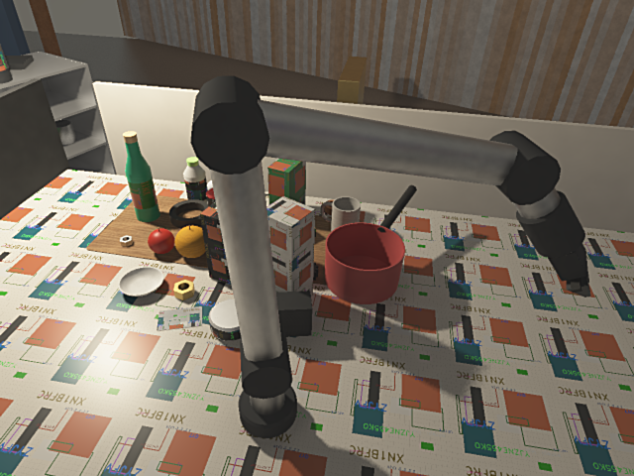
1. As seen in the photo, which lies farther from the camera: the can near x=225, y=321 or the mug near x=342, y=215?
The mug
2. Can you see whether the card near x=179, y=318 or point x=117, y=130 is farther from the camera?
Point x=117, y=130
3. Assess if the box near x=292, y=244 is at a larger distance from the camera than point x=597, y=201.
No
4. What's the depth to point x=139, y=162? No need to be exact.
1083 millimetres
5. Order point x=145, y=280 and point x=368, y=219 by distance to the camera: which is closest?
Point x=145, y=280
